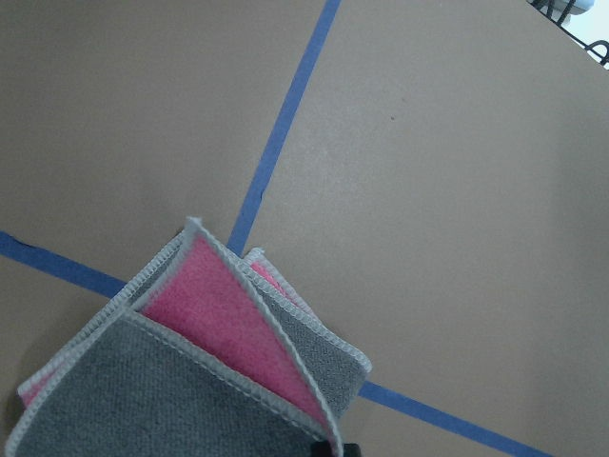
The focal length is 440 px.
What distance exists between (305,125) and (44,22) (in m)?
0.159

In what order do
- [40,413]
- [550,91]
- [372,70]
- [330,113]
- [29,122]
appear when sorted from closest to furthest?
[40,413], [29,122], [330,113], [372,70], [550,91]

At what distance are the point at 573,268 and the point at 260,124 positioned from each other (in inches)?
11.45

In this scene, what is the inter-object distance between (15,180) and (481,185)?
1.023 ft

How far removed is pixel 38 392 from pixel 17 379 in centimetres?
1.7

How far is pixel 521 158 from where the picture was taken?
377mm

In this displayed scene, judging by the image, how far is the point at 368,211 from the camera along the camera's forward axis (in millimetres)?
300

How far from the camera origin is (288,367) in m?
0.191

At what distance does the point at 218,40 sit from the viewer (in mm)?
280

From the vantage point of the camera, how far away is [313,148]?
0.960ft

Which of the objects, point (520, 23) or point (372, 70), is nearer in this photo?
point (372, 70)

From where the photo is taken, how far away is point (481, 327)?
318 millimetres

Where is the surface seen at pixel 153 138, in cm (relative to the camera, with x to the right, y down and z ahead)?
(-8.5, -5.2, 25.0)

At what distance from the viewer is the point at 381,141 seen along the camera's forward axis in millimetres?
317

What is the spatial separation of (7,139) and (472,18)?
37.1 cm

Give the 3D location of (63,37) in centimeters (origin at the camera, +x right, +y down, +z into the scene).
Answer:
(-13.2, -10.6, 24.1)

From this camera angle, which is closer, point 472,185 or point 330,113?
point 330,113

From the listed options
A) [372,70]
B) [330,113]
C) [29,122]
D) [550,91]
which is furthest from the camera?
[550,91]

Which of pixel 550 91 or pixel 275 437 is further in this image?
pixel 550 91

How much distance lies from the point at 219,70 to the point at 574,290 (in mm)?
330

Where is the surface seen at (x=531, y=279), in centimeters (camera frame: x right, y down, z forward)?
(18.0, 3.9, 35.1)

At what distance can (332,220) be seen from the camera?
0.286 m

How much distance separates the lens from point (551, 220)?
376mm
